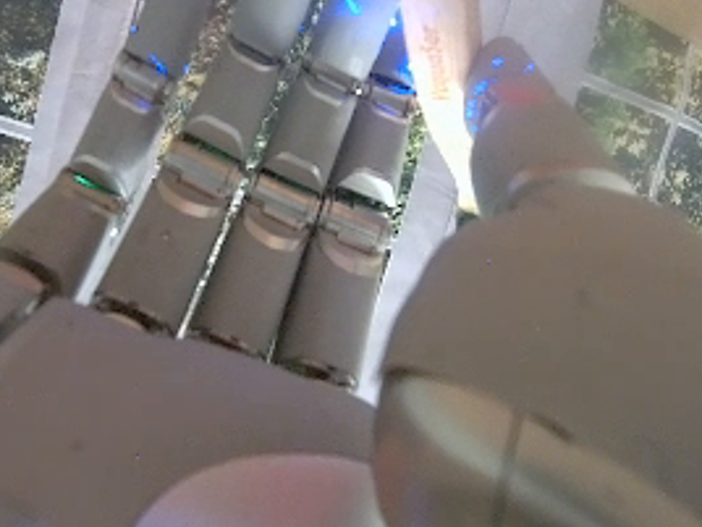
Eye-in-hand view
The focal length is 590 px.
Q1. Is the spot at <409, 234> in front of the spot at <700, 119>, as seen from the camera?
(1) No (2) Yes
A1. 2

Q2. What's the length of the vector from the spot at <700, 119> to the spot at <635, 3>?
(1) 9.9 cm (2) 39.1 cm (3) 24.8 cm (4) 15.7 cm
A2. 4

Q3. How much distance lies between the spot at <650, 145> and the spot at <95, 51>, point to point?
(1) 56.3 cm (2) 102.6 cm
A3. 1

Q4. how far away is the spot at <635, 3> from the camera in this shot
(1) 87.6 cm (2) 59.5 cm
A4. 2

Q5. How far does the spot at <19, 3> lie from the point of view of this shot?
(1) 40.8 cm (2) 264.0 cm (3) 76.1 cm (4) 141.7 cm
A5. 1

Q6. quick q: the spot at <45, 3> under 19 cm from the cam?
(1) Yes (2) No
A6. 2

Q7. Compare the depth of the spot at <650, 145> and the spot at <95, 51>; which is closer to the camera?
(1) the spot at <650, 145> (2) the spot at <95, 51>
A7. 2

Q8. Determine the distance from the spot at <409, 234> to the spot at <45, 3>.
(1) 36.5 cm (2) 55.2 cm
A8. 1

